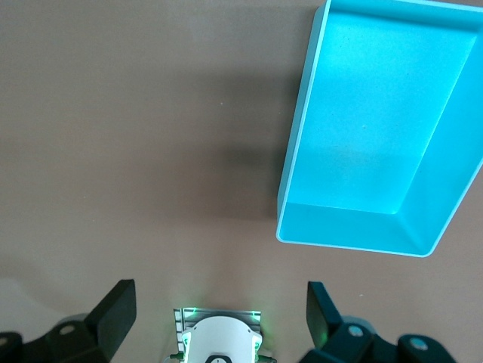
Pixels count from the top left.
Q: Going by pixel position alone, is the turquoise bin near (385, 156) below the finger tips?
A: No
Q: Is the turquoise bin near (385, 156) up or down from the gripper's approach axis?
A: Up
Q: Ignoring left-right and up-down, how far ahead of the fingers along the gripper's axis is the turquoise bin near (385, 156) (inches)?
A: About 12.4 inches
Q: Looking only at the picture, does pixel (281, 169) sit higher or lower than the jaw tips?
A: Higher
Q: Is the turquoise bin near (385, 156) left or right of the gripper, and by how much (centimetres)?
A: Right: 24.4 centimetres
